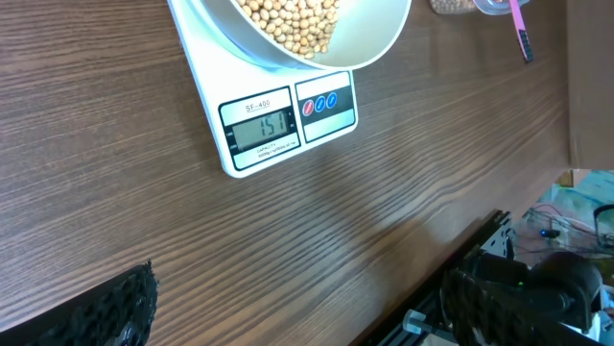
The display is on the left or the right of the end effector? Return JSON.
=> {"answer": "left"}
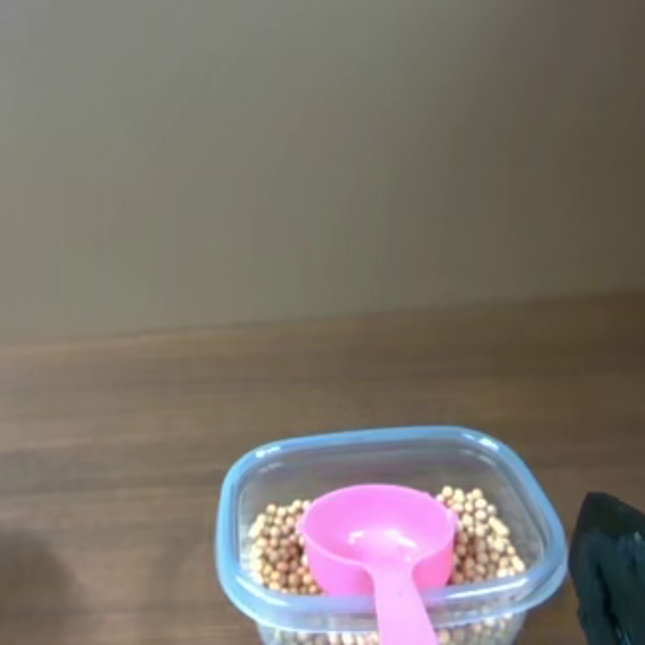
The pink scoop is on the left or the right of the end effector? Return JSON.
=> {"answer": "right"}
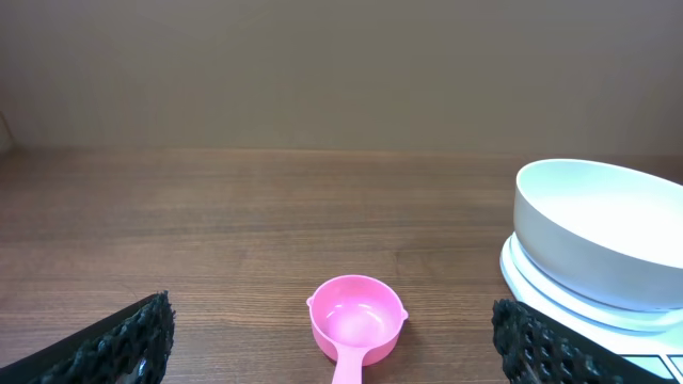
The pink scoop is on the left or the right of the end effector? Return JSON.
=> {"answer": "right"}
